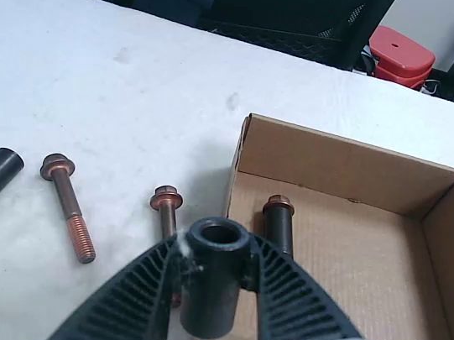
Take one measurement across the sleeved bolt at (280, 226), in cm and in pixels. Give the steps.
Actual size ~ 2.2 cm
Edge pixels: (263, 226), (292, 227)
Apparent size = sqrt((292 - 263)**2 + (227 - 226)**2) = 29 px
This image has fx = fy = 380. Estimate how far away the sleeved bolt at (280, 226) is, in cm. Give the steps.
Depth = focal length * actual size / apparent size = 380 * 2.2 / 29 = 28.8 cm
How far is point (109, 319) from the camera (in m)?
0.092
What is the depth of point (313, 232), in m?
0.316
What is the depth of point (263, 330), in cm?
8.8
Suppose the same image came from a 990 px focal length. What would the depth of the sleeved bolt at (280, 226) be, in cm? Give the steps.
Depth = focal length * actual size / apparent size = 990 * 2.2 / 29 = 75.1 cm
